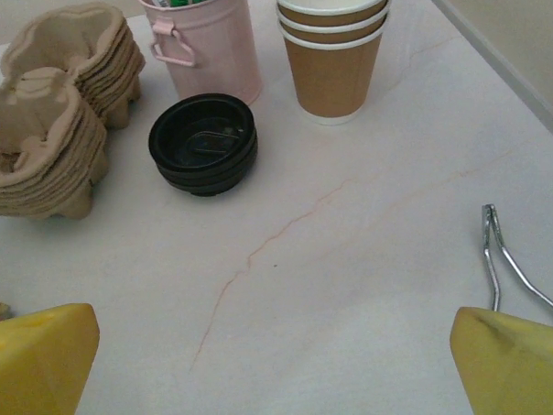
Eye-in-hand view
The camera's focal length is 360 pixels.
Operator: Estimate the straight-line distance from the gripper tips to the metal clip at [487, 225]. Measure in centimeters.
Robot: Around 21 cm to the metal clip at [487, 225].
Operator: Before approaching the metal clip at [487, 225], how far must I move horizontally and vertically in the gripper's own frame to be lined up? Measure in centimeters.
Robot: It's 15 cm to the right and 6 cm down.
